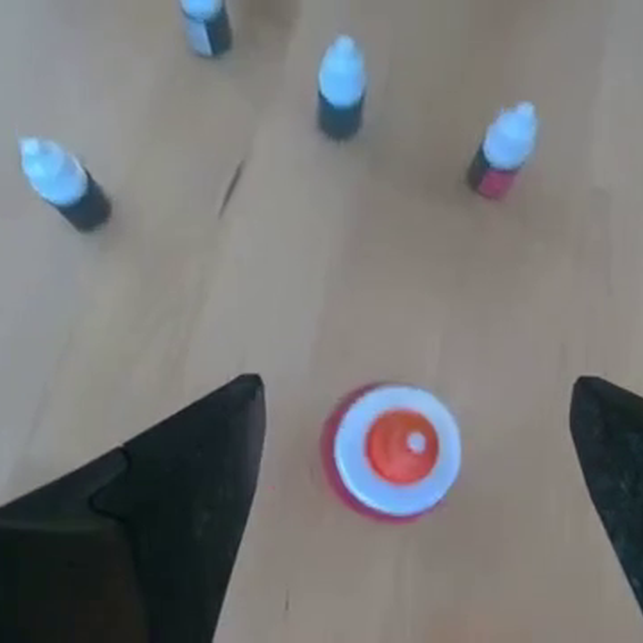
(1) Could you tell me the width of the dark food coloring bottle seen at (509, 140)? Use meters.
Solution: About 0.017 m
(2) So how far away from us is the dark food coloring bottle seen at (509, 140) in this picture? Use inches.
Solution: About 8.3 in
